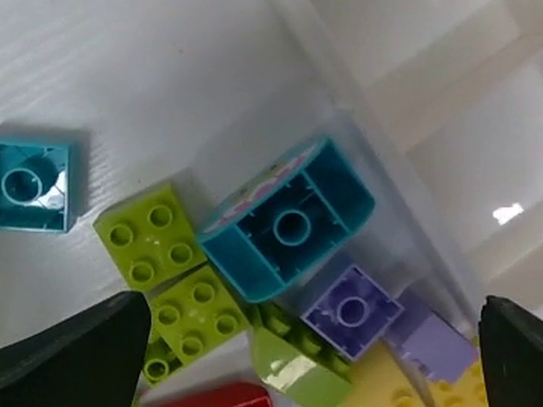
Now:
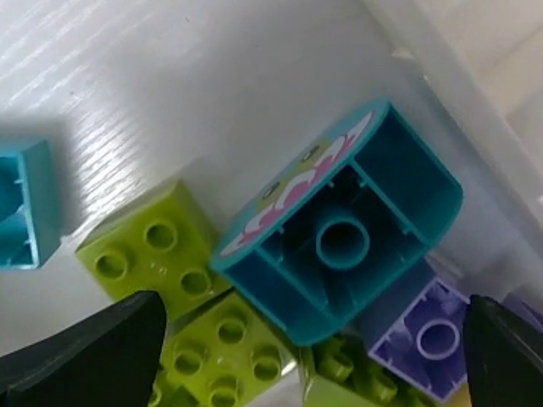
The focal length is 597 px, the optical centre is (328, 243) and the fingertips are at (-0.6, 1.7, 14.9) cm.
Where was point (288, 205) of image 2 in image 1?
[257, 198]
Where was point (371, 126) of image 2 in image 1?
[316, 150]
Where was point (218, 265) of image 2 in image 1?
[201, 238]
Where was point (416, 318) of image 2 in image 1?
[338, 294]
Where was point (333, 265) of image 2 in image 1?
[285, 243]
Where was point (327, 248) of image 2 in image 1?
[281, 231]
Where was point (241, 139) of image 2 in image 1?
[219, 156]
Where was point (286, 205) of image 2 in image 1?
[255, 198]
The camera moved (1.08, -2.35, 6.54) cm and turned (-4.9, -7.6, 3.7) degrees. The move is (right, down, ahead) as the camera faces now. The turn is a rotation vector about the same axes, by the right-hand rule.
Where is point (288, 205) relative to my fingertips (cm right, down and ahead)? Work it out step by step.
Match in image 1: (257, 198)
Lens distortion: small
Without the rotation = (257, 198) rotated by (4.9, 7.6, -3.7) degrees = (332, 149)
Shift in y = 149 - 205 = -56 px
Pixels from centre = 149 - 243 = -94 px
Depth = (focal length × move down - pixels from centre × move ahead) / shift = (597 × (-2.35) - (-94) × 6.54) / (-56) = (-1402.95 - (-614.76)) / (-56) = -788.19 / (-56) = 14.1 cm
Right of the camera = (x - centre x) × depth / focal length = (288 - 328) × 14.1 / 597 = -0.9 cm
Down from the camera = (y - centre y) × depth / focal length = (205 - 243) × 14.1 / 597 = -0.9 cm
From the fingertips = (right, down, depth) - fingertips = (-0.9, -0.9, 14.1) - (-0.6, 1.7, 14.9) = (-0.3, -2.6, -0.8) cm
If I closed now, would that point be between the fingertips? no
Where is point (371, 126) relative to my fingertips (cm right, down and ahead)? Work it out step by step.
Match in image 1: (316, 150)
Lens distortion: small
Without the rotation = (316, 150) rotated by (4.9, 7.6, -3.7) degrees = (388, 95)
Shift in y = 95 - 126 = -31 px
Pixels from centre = 95 - 243 = -148 px
Depth = (focal length × move down - pixels from centre × move ahead) / shift = (597 × (-2.35) - (-148) × 6.54) / (-31) = (-1402.95 - (-967.92)) / (-31) = -435.03 / (-31) = 14.0 cm
Right of the camera = (x - centre x) × depth / focal length = (371 - 328) × 14.0 / 597 = 1.0 cm
Down from the camera = (y - centre y) × depth / focal length = (126 - 243) × 14.0 / 597 = -2.7 cm
From the fingertips = (right, down, depth) - fingertips = (1.0, -2.7, 14.0) - (-0.6, 1.7, 14.9) = (1.6, -4.4, -0.9) cm
If I closed now, would that point be between the fingertips? no
